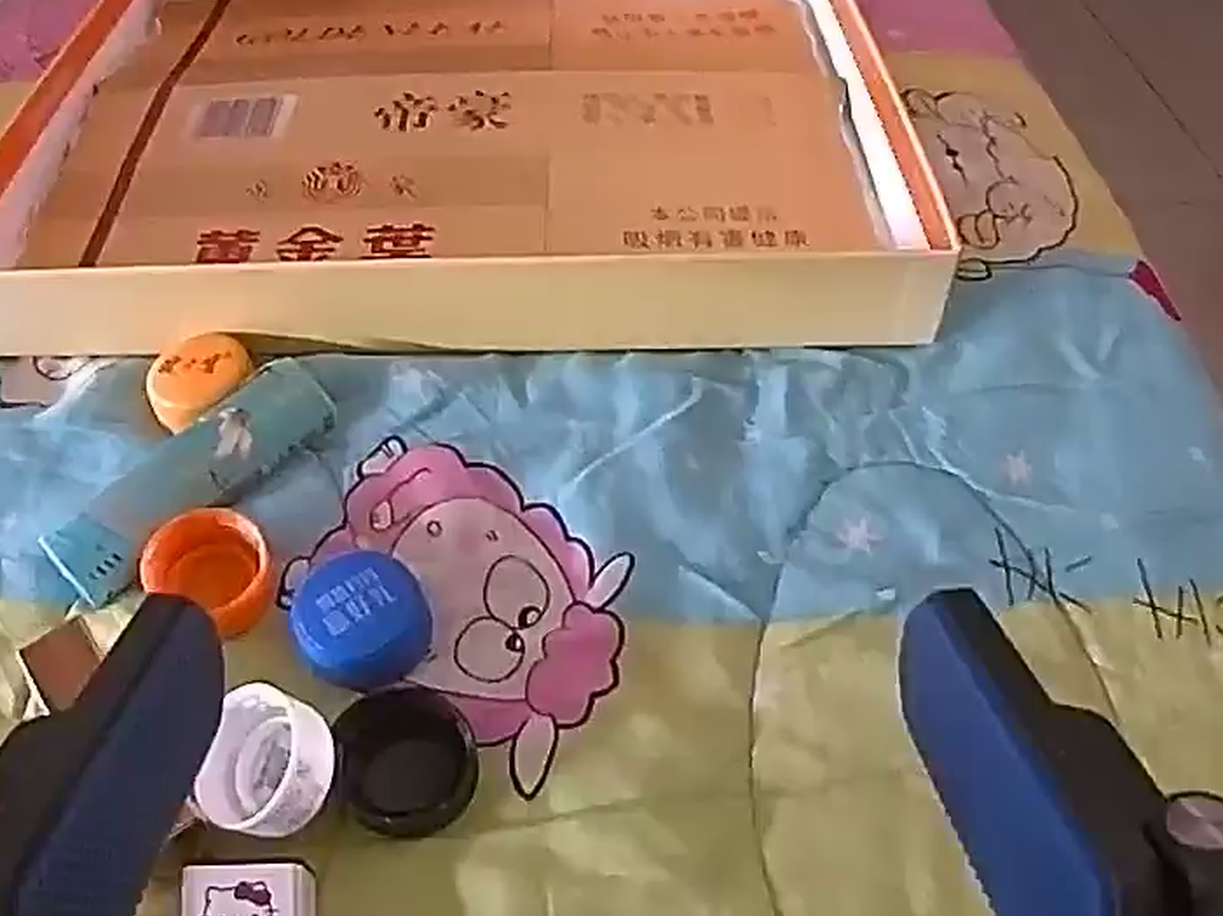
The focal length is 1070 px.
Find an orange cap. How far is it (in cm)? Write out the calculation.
Pixel: (189, 370)
Opposite edges: (152, 407), (236, 340)
Span in the image = sqrt((236 - 152)^2 + (407 - 340)^2) = 107 px
True span ≈ 2.9 cm
Distance = focal length * true span / span in the image = 1070 * 2.9 / 107 = 29.0 cm
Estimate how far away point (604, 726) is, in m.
0.211
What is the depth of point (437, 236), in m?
0.329
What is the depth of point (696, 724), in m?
0.211
